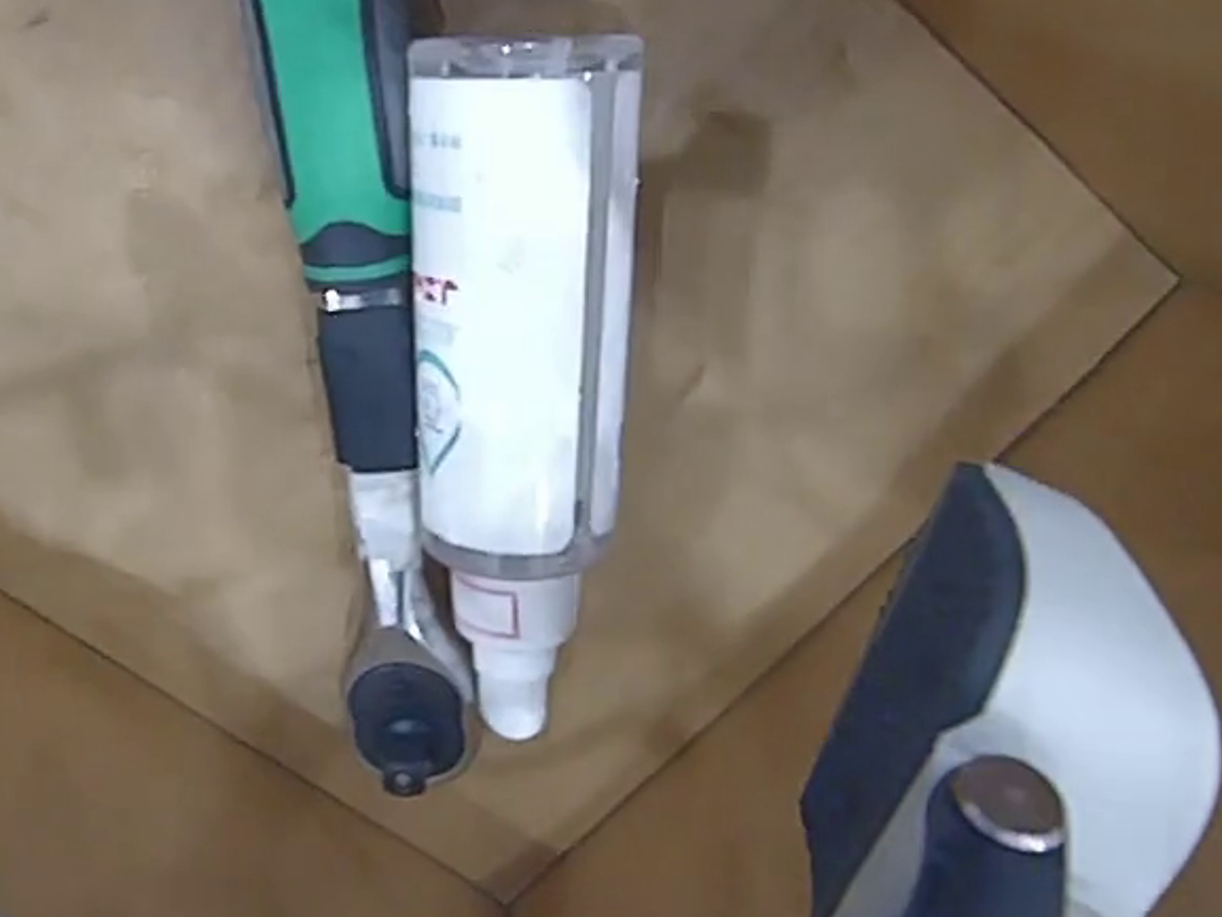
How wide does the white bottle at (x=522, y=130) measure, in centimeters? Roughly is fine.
4
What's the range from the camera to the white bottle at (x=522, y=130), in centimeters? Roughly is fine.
16
